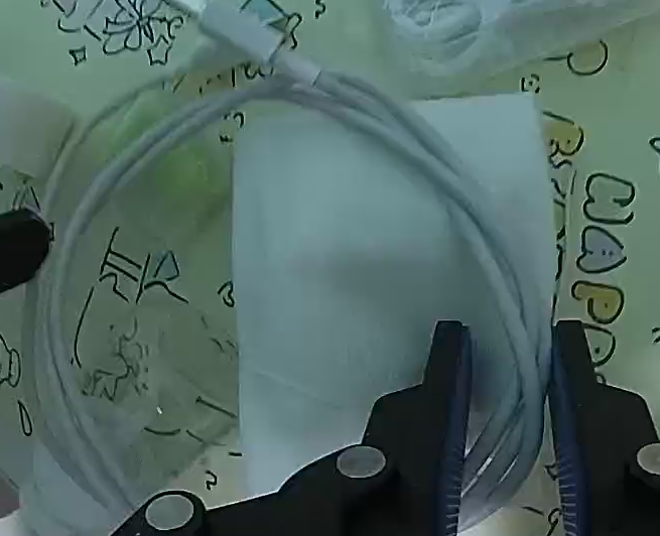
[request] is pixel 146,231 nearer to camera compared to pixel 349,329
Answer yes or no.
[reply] no
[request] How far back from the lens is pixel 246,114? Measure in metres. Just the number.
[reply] 0.145
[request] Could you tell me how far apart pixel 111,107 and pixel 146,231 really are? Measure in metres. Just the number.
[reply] 0.040
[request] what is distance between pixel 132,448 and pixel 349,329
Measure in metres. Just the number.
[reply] 0.076
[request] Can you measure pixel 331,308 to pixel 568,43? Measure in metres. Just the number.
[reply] 0.084
